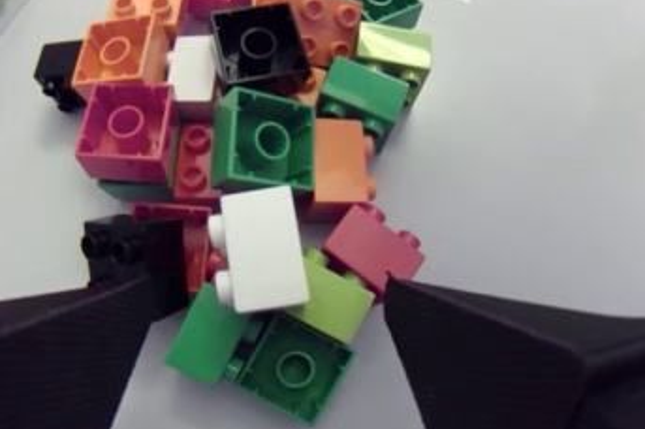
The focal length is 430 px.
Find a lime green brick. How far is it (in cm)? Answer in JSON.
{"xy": [333, 311], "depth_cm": 13.3}
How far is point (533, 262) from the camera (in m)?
0.163
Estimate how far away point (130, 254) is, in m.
0.127
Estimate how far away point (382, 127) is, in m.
0.159
